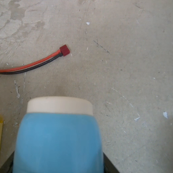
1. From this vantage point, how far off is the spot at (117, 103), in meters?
0.162
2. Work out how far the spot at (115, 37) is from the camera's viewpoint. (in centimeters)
19.7
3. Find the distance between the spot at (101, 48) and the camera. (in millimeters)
185
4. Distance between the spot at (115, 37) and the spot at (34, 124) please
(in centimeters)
18.2
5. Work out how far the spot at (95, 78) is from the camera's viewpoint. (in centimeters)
16.6
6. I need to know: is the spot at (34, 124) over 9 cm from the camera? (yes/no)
no
